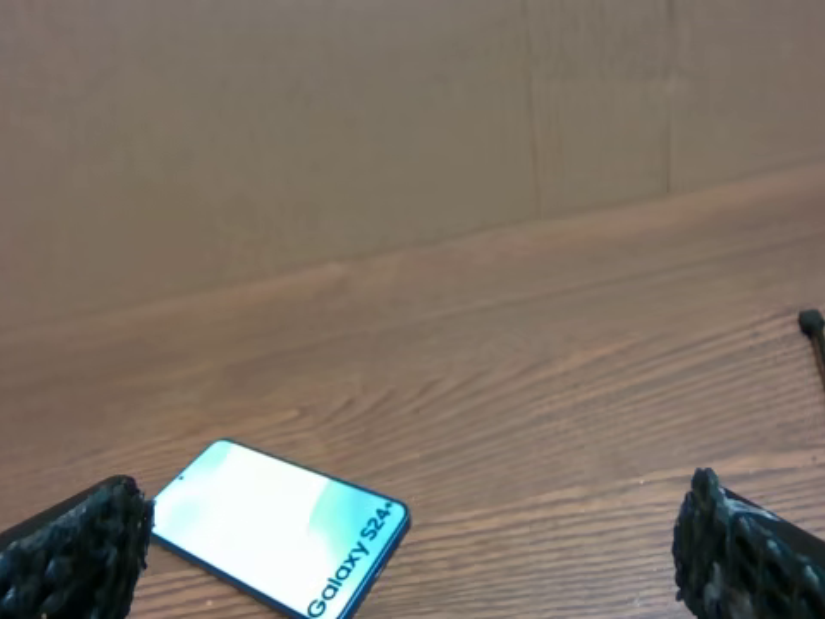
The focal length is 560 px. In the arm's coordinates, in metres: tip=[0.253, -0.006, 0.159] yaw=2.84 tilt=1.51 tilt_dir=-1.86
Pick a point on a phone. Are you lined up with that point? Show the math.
Phone: pixel (291, 532)
Where the gripper would land if lowered vertically: below the image
Offset right in the image ≈ -0.098 m
Offset up in the image ≈ 0.135 m
Image right, in the arm's axes = (cos(yaw), sin(yaw)) = (cos(2.84), sin(2.84)) = (-0.955, 0.297)
Image up, in the arm's axes = (-sin(yaw), cos(yaw)) = (-0.297, -0.955)
Move = offset right × image right + offset up × image up = -0.098 × (-0.955, 0.297) + 0.135 × (-0.297, -0.955) = (0.053, -0.158) m
New position = tip + move = (0.253, -0.006) + (0.053, -0.158) = (0.306, -0.164) m
Distance to move = √(0.053² + (-0.158)²) = 0.167 m
Lined up (within 0.02 m)? 0.167 ≥ 0.02, so no
